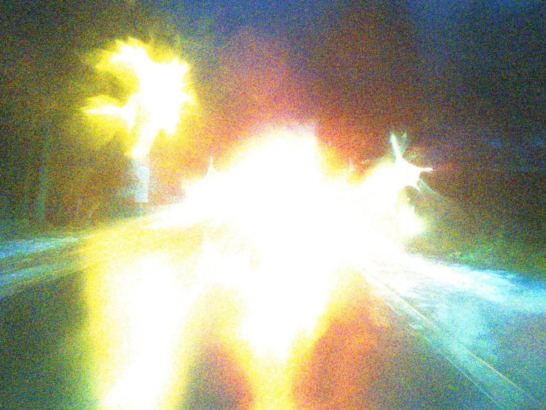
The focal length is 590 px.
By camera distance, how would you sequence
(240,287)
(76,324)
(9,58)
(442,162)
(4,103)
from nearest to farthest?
(76,324)
(240,287)
(4,103)
(9,58)
(442,162)

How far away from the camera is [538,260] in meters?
11.8

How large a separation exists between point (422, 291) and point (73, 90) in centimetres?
1742

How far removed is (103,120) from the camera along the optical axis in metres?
23.7

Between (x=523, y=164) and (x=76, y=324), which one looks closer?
(x=76, y=324)

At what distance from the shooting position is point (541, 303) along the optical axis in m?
7.94

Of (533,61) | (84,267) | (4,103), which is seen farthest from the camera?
(4,103)

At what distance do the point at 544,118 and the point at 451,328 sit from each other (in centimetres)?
1637

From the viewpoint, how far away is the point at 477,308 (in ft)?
26.5

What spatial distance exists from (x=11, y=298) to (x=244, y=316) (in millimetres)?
4144

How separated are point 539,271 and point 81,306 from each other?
28.0 feet

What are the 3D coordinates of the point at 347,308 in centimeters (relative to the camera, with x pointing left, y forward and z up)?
(-110, 873, -146)

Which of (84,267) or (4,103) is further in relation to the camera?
(4,103)

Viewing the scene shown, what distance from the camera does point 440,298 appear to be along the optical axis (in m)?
9.04

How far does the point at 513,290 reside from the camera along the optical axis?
9.20 m

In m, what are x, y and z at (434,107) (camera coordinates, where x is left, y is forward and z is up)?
(-7.06, 25.73, 4.06)

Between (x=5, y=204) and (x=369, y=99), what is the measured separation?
29.0m

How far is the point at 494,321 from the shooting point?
7224 mm

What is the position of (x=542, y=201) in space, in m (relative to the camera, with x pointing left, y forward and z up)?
(-10.23, 22.28, 0.13)

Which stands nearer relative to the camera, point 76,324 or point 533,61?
point 76,324

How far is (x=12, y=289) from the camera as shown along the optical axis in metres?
10.3

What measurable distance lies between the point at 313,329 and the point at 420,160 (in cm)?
2012

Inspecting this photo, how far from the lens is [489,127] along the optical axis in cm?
2321
